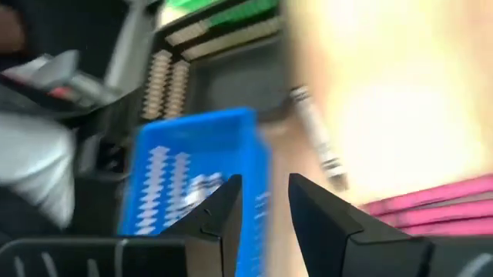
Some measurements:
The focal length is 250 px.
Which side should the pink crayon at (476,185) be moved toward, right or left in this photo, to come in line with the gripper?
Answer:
left
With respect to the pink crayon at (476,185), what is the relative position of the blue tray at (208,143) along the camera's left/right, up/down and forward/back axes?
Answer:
left 15.8 centimetres, up 2.2 centimetres, forward 9.0 centimetres
